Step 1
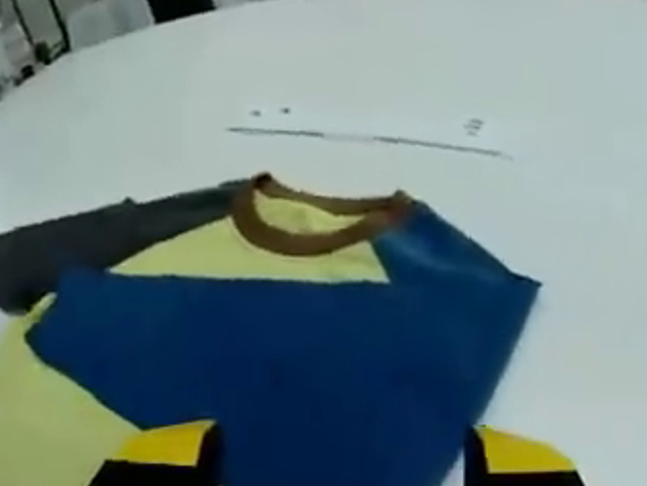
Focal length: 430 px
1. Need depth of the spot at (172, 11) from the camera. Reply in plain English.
The camera is 227.8 centimeters from the spot at (172, 11).
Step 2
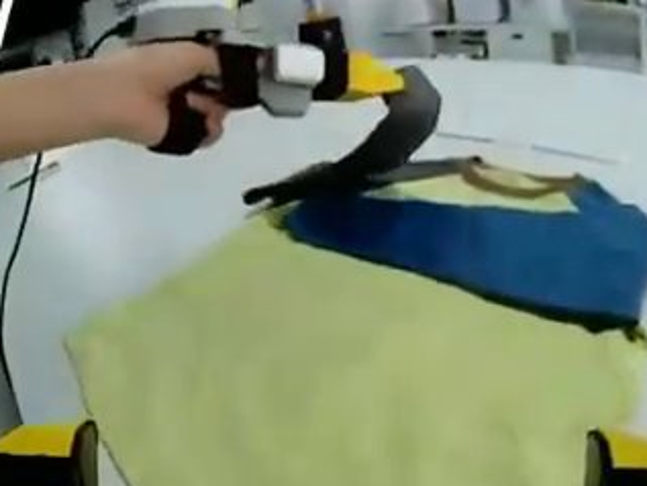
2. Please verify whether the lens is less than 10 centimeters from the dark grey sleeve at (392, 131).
no
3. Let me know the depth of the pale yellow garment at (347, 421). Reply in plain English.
Its depth is about 20.7 centimeters.
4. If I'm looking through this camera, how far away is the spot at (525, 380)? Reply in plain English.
Estimated at 20.2 centimeters.
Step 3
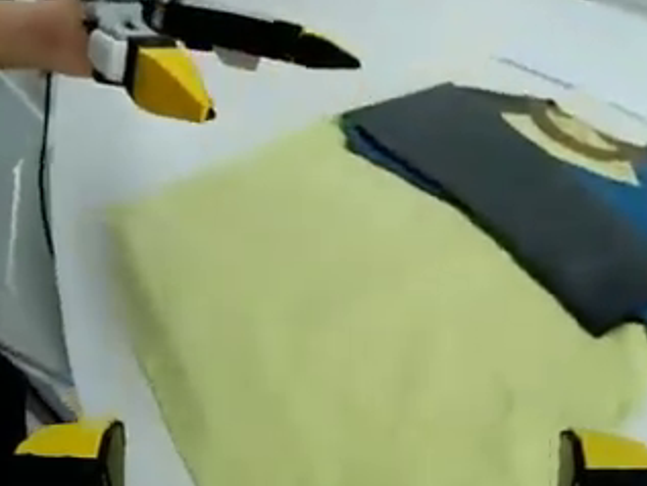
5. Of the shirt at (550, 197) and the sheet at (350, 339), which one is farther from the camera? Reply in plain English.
The shirt, it's more distant.
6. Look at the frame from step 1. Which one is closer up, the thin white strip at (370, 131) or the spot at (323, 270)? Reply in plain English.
The spot at (323, 270).
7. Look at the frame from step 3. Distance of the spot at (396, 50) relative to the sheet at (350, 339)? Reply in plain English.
Approximately 48.0 centimeters.
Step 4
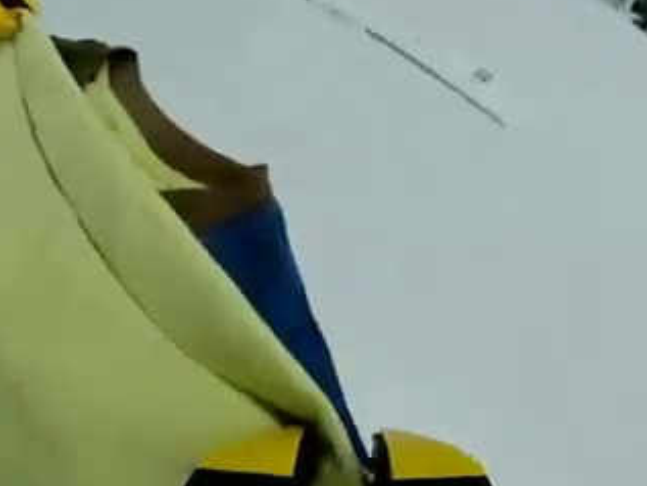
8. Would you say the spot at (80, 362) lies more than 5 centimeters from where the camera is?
yes
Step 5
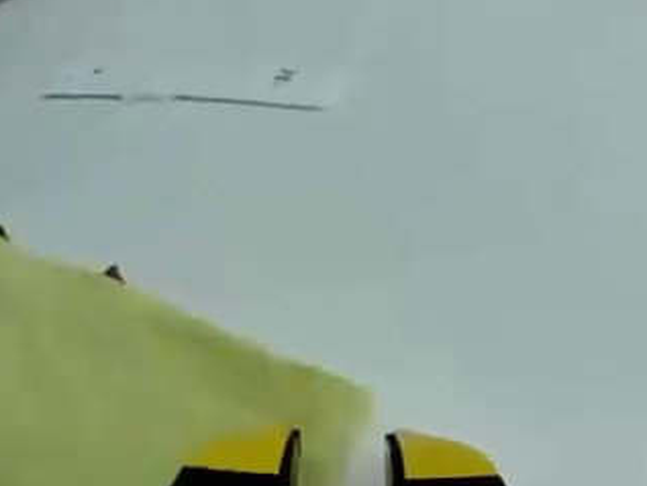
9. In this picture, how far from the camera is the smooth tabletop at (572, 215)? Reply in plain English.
The depth is 18.7 centimeters.
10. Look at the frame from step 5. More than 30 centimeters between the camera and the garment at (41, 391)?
no
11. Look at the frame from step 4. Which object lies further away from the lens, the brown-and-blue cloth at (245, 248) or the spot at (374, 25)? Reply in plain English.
I think the spot at (374, 25).
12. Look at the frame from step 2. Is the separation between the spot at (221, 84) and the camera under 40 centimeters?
yes
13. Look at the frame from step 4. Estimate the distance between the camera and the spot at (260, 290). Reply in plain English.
Looks like 14.3 centimeters.
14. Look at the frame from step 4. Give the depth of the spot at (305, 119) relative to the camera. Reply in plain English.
It's 20.3 centimeters away.
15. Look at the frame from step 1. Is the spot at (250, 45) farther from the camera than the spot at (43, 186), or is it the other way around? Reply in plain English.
The spot at (250, 45).
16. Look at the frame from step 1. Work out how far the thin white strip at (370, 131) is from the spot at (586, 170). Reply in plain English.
My estimate is 18.9 centimeters.
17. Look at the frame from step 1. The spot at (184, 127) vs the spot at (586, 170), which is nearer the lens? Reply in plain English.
The spot at (586, 170) is closest.
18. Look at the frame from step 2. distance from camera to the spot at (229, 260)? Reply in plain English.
36.5 centimeters.
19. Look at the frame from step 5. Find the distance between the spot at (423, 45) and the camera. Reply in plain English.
The depth is 31.3 centimeters.
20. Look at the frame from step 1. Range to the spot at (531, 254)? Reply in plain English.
The spot at (531, 254) sits about 23.5 centimeters away.
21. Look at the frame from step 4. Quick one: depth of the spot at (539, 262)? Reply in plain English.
The depth is 18.0 centimeters.
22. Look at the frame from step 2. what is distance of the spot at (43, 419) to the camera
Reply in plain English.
That's 23.2 centimeters.
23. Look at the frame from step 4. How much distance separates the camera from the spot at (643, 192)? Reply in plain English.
Close to 23.6 centimeters.
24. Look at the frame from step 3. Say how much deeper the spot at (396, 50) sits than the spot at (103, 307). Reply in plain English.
By about 29.7 centimeters.
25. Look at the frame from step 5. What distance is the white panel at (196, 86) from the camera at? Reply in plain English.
It's 30.1 centimeters away.
